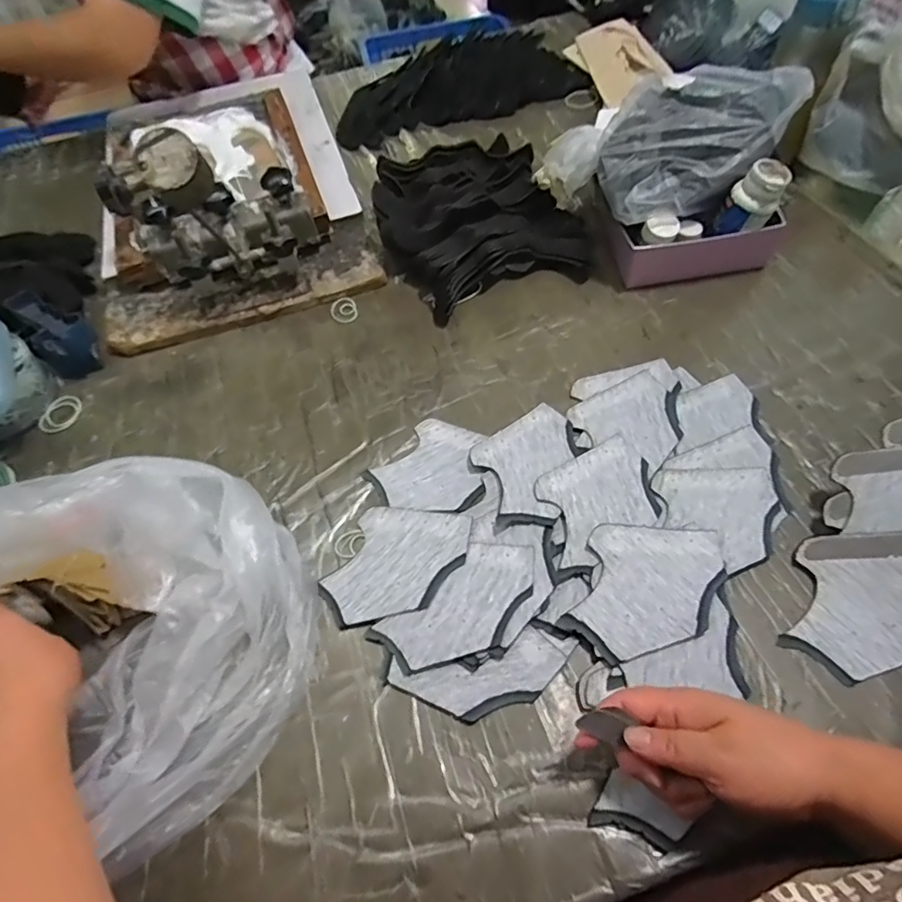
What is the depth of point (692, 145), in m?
0.547
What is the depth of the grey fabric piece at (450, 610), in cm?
45.4
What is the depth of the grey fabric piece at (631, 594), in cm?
44.6
